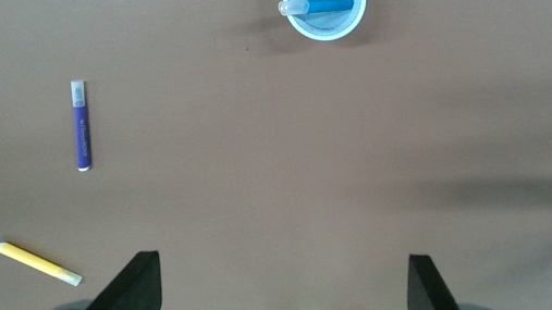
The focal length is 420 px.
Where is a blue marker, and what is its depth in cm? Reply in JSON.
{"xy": [77, 85], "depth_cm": 57.9}
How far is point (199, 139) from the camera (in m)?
0.601
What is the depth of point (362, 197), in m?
0.619
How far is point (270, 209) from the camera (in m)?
0.627
